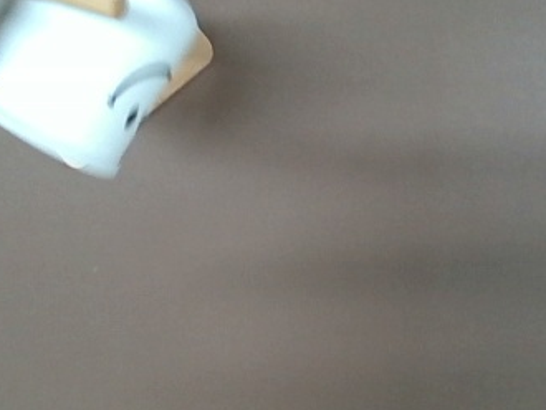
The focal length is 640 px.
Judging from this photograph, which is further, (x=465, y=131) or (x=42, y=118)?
(x=465, y=131)

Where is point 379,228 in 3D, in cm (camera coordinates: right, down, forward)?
(9.7, 2.2, 58.3)

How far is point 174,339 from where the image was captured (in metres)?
0.584

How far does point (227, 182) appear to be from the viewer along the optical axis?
0.569 meters

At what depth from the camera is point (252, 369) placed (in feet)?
1.945

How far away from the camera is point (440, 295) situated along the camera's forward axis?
594mm

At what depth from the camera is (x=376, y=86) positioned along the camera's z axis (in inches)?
22.28

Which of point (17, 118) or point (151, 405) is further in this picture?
point (151, 405)

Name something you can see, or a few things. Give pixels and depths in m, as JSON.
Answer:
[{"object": "cup", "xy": [78, 45], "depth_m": 0.267}]

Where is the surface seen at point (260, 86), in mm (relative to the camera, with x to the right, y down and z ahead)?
(-11, -101, 560)

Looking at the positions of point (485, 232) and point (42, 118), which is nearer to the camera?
point (42, 118)

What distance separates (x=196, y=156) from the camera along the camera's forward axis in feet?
1.852

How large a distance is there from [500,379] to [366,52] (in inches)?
13.15

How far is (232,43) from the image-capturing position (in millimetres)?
554

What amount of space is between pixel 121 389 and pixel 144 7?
1.361 feet

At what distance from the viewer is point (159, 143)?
0.561 meters

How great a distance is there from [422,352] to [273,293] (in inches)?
6.06

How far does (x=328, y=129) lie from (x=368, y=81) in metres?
0.054
